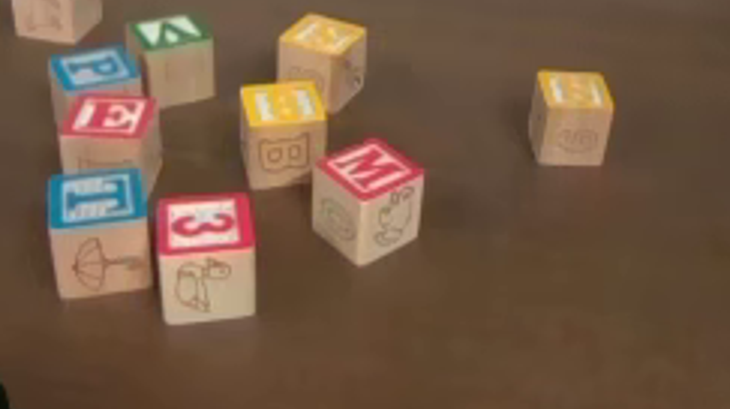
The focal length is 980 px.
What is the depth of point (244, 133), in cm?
38.7
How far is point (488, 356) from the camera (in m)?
0.33
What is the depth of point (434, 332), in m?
0.34
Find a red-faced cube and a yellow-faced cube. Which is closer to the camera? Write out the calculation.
Red-faced cube: at (202, 224), depth ≈ 32.5 cm
Yellow-faced cube: at (322, 43), depth ≈ 43.9 cm
Depths: 32.5 < 43.9
Closer to the camera: red-faced cube
